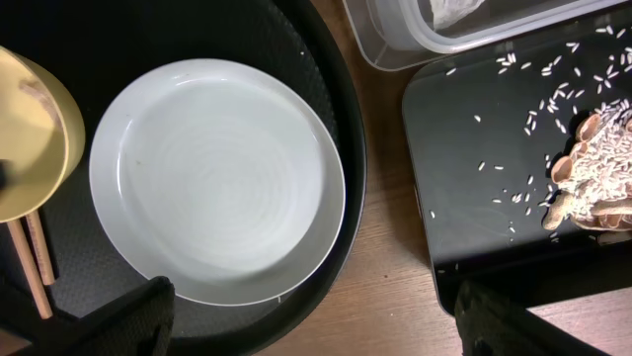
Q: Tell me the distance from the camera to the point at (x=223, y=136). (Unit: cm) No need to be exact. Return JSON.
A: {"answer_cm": 24}
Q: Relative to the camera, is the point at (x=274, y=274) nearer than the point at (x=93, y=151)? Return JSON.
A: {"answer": false}
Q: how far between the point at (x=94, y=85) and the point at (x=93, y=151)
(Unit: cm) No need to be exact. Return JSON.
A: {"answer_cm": 5}
